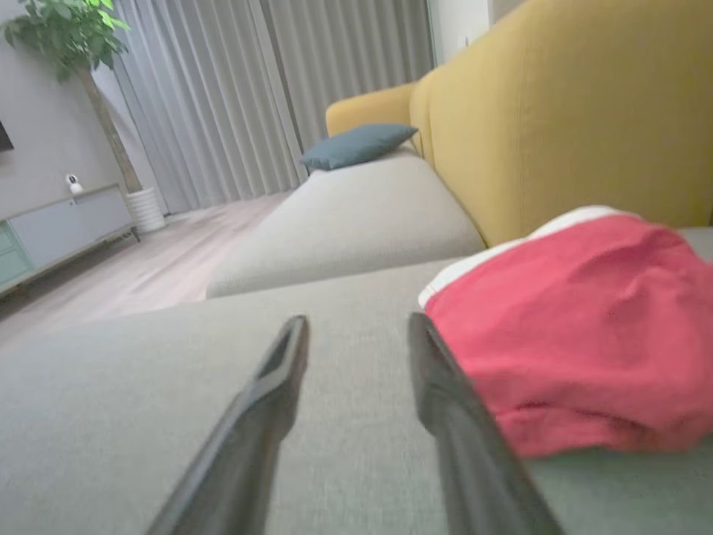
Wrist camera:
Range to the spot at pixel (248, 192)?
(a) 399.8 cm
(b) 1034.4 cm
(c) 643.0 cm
a
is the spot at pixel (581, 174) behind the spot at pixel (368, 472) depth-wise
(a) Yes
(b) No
a
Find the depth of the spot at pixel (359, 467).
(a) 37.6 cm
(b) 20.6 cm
b
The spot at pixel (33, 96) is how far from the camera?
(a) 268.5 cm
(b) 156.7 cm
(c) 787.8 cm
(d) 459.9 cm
a
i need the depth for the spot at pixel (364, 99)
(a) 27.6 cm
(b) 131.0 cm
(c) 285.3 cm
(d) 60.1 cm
c
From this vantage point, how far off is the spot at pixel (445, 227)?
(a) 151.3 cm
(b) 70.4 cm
b
